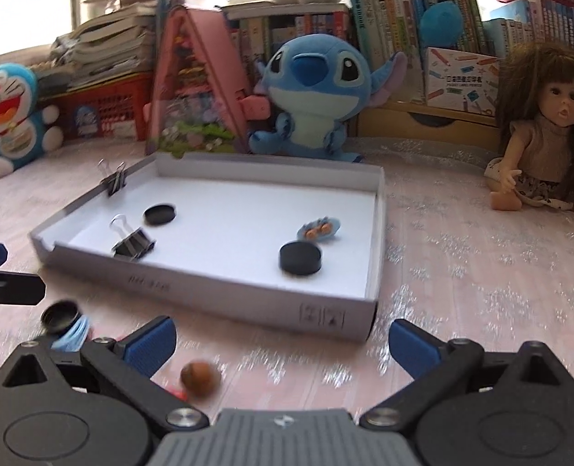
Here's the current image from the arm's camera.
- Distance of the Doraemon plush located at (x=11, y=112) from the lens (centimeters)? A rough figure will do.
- 51 cm.
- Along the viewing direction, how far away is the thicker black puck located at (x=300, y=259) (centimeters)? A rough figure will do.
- 26 cm.
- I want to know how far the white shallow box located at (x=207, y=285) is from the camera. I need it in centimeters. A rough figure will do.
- 21 cm.
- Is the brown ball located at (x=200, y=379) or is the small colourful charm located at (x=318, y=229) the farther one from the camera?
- The small colourful charm.
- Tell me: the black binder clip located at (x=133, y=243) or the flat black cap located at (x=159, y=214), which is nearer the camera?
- The black binder clip.
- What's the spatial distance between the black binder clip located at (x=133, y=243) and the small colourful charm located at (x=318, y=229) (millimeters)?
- 163 mm.
